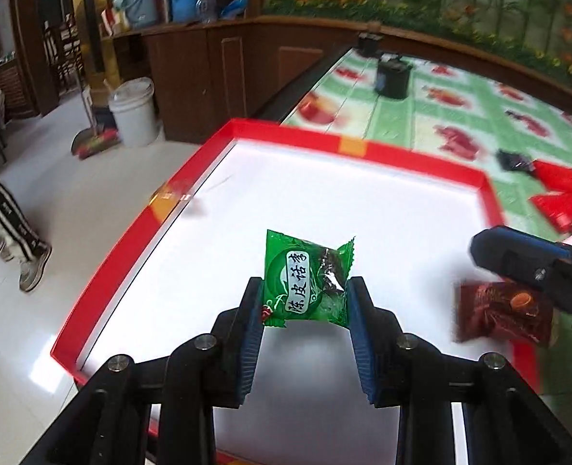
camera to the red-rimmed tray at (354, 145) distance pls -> 10 inches
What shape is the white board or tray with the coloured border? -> It is rectangular.
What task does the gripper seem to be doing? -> Handling small packets over a tray
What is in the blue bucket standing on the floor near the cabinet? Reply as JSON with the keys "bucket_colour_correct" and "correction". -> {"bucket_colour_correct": false, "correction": "The bucket on the floor is white, not blue."}
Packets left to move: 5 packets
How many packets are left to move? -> There are 5 packets left to move.
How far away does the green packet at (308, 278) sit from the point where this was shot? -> 5 inches
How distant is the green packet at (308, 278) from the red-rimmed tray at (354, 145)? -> 7 inches
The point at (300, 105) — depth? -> 14 inches
